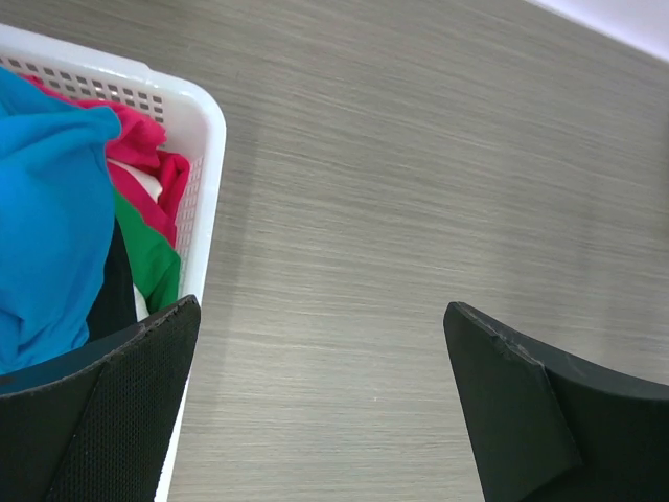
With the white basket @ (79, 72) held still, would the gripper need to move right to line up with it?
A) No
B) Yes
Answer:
A) No
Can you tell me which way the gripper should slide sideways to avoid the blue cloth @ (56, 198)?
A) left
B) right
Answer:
B) right
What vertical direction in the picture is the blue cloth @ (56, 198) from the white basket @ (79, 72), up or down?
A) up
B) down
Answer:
B) down
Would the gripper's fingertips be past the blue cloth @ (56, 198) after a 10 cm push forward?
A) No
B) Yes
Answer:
B) Yes
